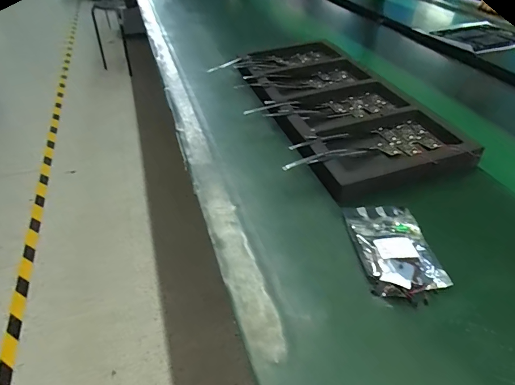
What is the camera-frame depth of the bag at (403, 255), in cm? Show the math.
Edges: (366, 206), (424, 304)
Actual size across the view: about 12.7 cm
Size in the image = sqrt((424 - 366)^2 + (304 - 206)^2) = 114 px
Focal length: about 350 px
Distance = focal length * actual size / size in the image = 350 * 12.7 / 114 = 39.0 cm
